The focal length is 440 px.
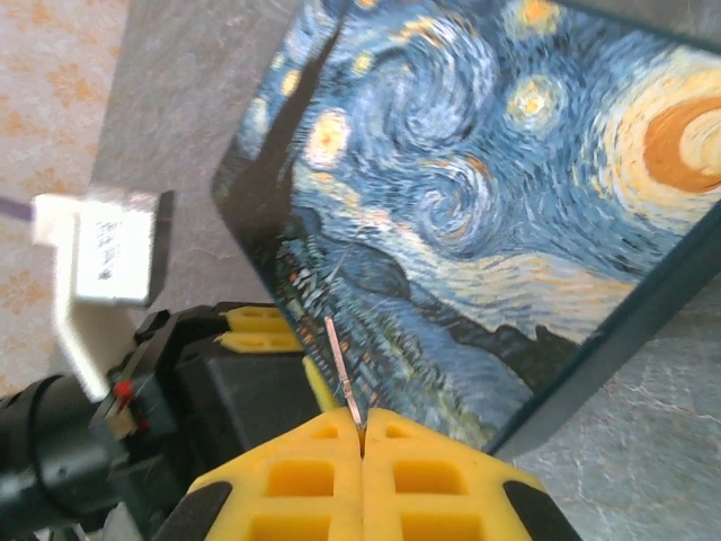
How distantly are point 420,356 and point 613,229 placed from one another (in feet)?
0.190

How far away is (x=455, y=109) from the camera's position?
127 millimetres

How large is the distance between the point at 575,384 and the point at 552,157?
0.058m

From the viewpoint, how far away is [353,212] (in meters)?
0.147

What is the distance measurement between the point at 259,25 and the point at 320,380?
1.011 ft

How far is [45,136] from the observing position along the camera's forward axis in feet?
1.891

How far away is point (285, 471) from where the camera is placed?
0.236 ft

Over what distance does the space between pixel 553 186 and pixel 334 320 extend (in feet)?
0.257

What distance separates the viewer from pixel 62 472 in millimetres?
161

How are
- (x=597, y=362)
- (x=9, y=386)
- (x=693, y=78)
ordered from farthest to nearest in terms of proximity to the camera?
(x=9, y=386), (x=597, y=362), (x=693, y=78)

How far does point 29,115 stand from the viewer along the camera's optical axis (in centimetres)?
56.1

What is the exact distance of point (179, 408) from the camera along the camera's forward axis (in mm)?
155

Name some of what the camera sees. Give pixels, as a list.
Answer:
- key (341,366)

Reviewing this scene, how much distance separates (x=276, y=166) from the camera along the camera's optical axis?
17.9 cm

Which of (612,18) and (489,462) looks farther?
(612,18)

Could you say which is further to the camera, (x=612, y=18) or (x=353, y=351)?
(x=353, y=351)

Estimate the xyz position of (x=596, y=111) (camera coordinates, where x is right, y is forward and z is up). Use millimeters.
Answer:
(54, 102, 37)

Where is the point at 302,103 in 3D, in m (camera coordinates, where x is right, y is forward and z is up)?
(-0.025, 0.173, 0.064)
